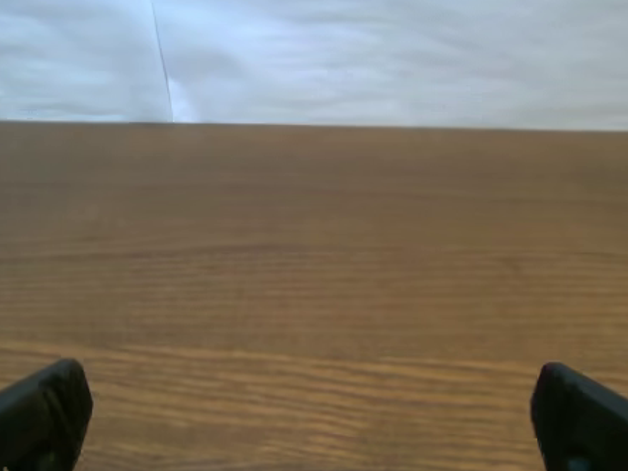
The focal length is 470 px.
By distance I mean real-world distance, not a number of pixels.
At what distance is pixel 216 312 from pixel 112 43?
41.5 centimetres

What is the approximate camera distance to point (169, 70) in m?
0.586

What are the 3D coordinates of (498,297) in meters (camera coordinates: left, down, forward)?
(-0.138, 0.046, 0.348)

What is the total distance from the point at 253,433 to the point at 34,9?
1.858ft

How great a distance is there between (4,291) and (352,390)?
277 millimetres

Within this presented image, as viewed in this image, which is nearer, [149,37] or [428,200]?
[428,200]

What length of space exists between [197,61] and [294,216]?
0.888 ft

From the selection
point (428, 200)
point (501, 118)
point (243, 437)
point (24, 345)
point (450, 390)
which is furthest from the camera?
point (501, 118)

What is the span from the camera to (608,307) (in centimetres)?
34.0

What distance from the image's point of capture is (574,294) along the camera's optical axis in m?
0.351

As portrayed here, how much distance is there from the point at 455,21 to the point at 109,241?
441 millimetres

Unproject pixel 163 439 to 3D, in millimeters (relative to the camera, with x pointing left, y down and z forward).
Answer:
(83, 112, 252)

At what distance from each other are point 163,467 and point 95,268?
19.5cm

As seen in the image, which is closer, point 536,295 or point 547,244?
point 536,295

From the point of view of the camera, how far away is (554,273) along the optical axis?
371 millimetres

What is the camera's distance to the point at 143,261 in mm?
383

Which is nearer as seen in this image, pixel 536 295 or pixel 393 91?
pixel 536 295

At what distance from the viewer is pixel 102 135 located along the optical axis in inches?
23.25

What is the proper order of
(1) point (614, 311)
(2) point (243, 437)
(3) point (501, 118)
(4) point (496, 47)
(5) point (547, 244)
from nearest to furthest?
(2) point (243, 437)
(1) point (614, 311)
(5) point (547, 244)
(4) point (496, 47)
(3) point (501, 118)

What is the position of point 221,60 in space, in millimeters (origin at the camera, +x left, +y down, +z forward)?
(114, -216, 574)

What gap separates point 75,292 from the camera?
35.2cm

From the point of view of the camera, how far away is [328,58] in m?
0.566

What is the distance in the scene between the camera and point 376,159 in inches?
20.96
